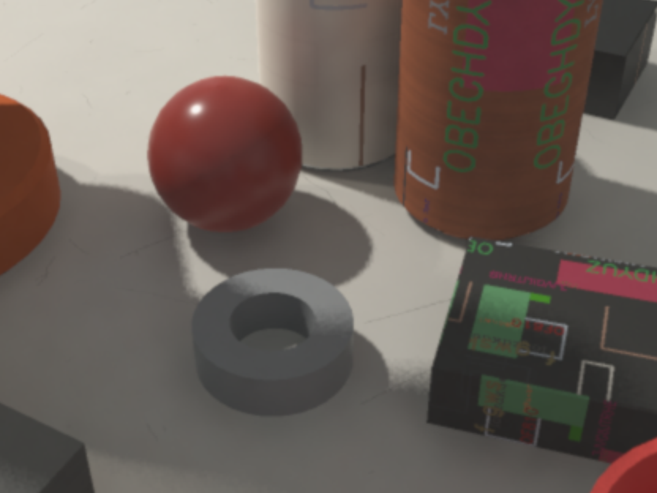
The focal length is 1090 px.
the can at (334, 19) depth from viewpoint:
45.8 centimetres
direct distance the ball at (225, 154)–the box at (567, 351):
15.1 centimetres
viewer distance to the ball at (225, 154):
43.1 centimetres
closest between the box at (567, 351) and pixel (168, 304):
the box at (567, 351)
